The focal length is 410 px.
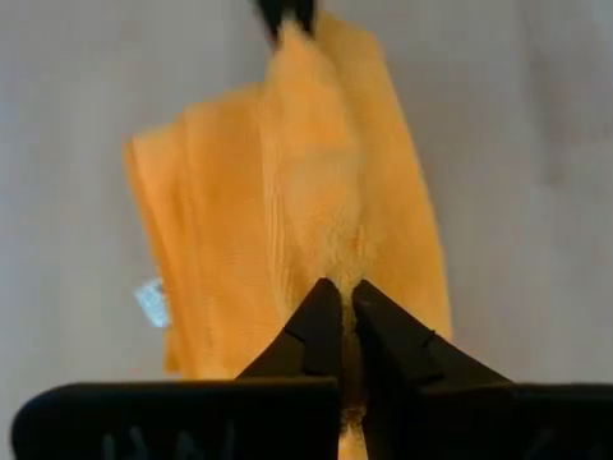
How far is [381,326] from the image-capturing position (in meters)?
0.078

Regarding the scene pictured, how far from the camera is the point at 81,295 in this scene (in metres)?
0.207

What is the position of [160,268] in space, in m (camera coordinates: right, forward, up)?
(-0.063, 0.179, -0.017)

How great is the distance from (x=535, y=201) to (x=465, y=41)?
8.3 centimetres

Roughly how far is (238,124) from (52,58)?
0.452 feet

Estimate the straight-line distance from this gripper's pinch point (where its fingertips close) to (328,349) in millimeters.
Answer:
41

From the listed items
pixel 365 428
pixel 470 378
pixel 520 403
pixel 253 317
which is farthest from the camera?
pixel 253 317

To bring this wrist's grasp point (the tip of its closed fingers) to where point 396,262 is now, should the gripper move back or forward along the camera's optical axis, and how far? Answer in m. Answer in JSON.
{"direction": "forward", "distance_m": 0.021}

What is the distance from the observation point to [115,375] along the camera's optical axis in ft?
0.641

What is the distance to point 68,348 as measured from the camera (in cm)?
20.2

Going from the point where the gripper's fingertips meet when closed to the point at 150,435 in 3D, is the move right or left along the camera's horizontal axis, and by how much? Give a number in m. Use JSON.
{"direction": "left", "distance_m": 0.024}

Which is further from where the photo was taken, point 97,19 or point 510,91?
point 97,19

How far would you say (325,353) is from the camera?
0.067 metres

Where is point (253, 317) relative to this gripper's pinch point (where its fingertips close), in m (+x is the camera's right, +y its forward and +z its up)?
(-0.032, 0.056, -0.015)

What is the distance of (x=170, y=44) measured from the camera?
22.6 centimetres

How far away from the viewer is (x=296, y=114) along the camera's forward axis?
5.06 inches

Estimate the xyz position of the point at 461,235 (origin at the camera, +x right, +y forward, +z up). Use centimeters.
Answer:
(6.7, 17.9, -0.3)

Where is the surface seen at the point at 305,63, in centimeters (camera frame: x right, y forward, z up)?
(0.0, 13.2, 5.3)

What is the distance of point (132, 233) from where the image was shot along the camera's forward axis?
208mm

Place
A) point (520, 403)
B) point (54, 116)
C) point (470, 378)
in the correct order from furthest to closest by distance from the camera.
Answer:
1. point (54, 116)
2. point (470, 378)
3. point (520, 403)

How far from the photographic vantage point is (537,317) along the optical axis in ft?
0.549

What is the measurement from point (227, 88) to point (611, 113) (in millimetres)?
178

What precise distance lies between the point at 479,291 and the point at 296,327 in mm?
122

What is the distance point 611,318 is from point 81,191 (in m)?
0.254

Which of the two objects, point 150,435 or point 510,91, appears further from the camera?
point 510,91

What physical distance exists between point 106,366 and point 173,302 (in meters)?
0.056

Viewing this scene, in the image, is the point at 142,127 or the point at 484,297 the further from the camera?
the point at 142,127
